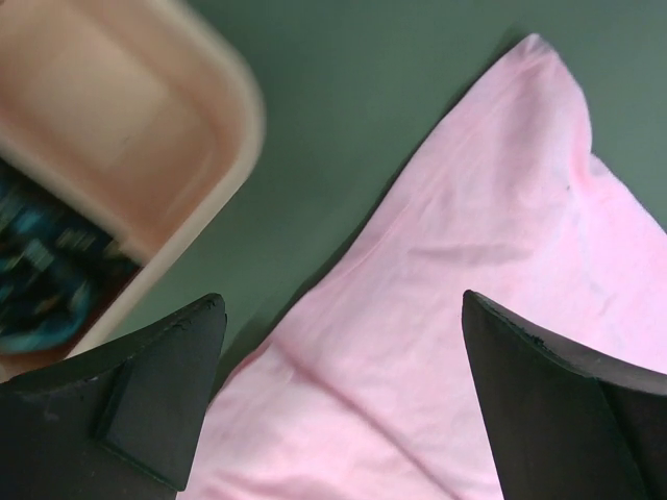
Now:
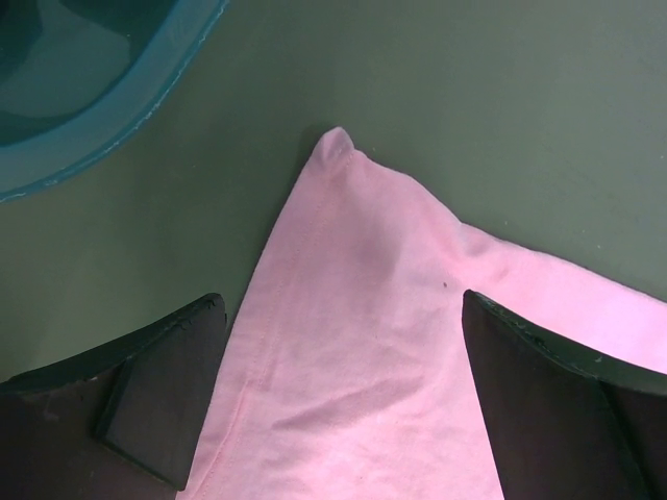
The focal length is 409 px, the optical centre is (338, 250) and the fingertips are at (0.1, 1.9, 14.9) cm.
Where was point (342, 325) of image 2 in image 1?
[485, 191]
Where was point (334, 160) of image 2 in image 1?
[535, 55]
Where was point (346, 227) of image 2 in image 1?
[517, 114]
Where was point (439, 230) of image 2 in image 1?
[578, 144]
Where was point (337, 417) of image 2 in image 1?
[459, 260]
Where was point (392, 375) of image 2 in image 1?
[511, 242]
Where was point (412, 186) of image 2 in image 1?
[580, 97]
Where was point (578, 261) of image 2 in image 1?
[656, 214]
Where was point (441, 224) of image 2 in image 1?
[582, 139]
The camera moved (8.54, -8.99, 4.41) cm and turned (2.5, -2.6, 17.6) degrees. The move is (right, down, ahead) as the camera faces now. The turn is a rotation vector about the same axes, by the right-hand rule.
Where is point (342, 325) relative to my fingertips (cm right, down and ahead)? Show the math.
Same point in image 1: (485, 191)
Lens distortion: small
Without the rotation = (485, 191) rotated by (-2.5, 2.6, -17.6) degrees = (482, 163)
Parallax in y = 163 - 325 = -162 px
Pixels from centre = 163 - 250 = -87 px
Depth = (focal length × move down - pixels from centre × move ahead) / parallax = (409 × (-8.99) - (-87) × 4.41) / (-162) = (-3676.91 - (-383.67)) / (-162) = -3293.24 / (-162) = 20.3 cm
Right of the camera = (x - centre x) × depth / focal length = (342 - 338) × 20.3 / 409 = 0.2 cm
Down from the camera = (y - centre y) × depth / focal length = (325 - 250) × 20.3 / 409 = 3.7 cm
Offset = (right, down, depth) - fingertips = (0.2, 3.7, 20.3) - (0.1, 1.9, 14.9) = (0.1, 1.8, 5.4) cm
Between the fingers? no
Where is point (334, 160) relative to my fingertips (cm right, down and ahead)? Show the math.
Same point in image 1: (535, 55)
Lens distortion: small
Without the rotation = (535, 55) rotated by (-2.5, 2.6, -17.6) degrees = (487, 20)
Parallax in x = 487 - 334 = 153 px
Pixels from centre = 487 - 338 = 149 px
Depth = (focal length × move right - pixels from centre × move ahead) / parallax = (409 × 8.54 - 149 × 4.41) / 153 = (3492.86 - 657.09) / 153 = 2835.77 / 153 = 18.5 cm
Right of the camera = (x - centre x) × depth / focal length = (334 - 338) × 18.5 / 409 = -0.2 cm
Down from the camera = (y - centre y) × depth / focal length = (160 - 250) × 18.5 / 409 = -4.1 cm
Offset = (right, down, depth) - fingertips = (-0.2, -4.1, 18.5) - (0.1, 1.9, 14.9) = (-0.3, -6.0, 3.6) cm
Between the fingers? no
